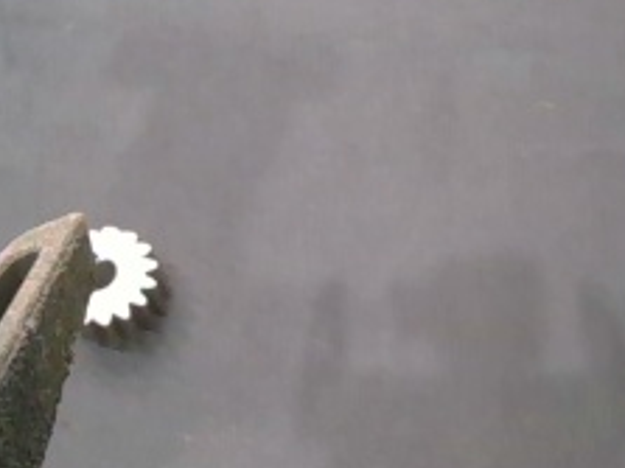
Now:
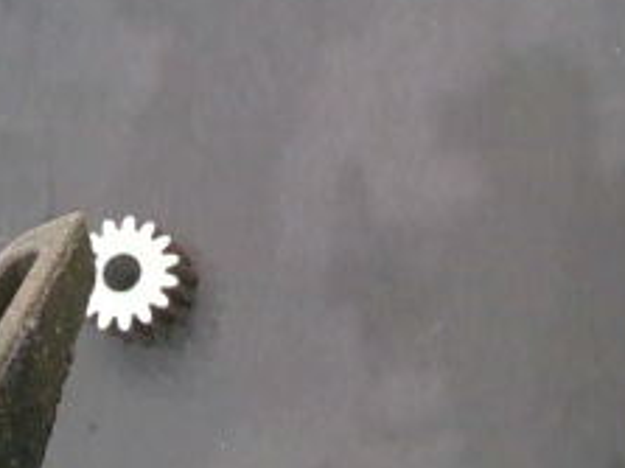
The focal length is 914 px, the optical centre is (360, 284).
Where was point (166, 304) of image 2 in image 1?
[144, 305]
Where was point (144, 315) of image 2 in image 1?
[123, 313]
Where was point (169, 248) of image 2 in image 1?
[150, 254]
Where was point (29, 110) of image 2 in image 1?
[23, 149]
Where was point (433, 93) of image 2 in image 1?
[386, 138]
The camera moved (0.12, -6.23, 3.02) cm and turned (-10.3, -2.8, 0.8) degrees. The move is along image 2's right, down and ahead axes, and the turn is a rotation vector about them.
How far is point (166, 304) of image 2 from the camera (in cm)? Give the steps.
In image 1: (144, 305)
Lens distortion: small
With the camera's turn undone = (144, 305) rotated by (10.3, 2.8, -0.8) degrees = (188, 143)
Parallax in y = 143 - 304 = -161 px
Pixels from centre = 143 - 284 = -141 px
Depth = (focal length * move down - pixels from centre * move ahead) / parallax = (914 * (-6.23) - (-141) * 3.02) / (-161) = (-5694.22 - (-425.82)) / (-161) = -5268.4 / (-161) = 32.7 cm
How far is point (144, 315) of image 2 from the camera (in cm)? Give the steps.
In image 1: (123, 313)
Lens distortion: small
With the camera's turn undone = (123, 313) rotated by (10.3, 2.8, -0.8) degrees = (167, 151)
Parallax in y = 151 - 315 = -164 px
Pixels from centre = 151 - 284 = -133 px
Depth = (focal length * move down - pixels from centre * move ahead) / parallax = (914 * (-6.23) - (-133) * 3.02) / (-164) = (-5694.22 - (-401.66)) / (-164) = -5292.56 / (-164) = 32.3 cm
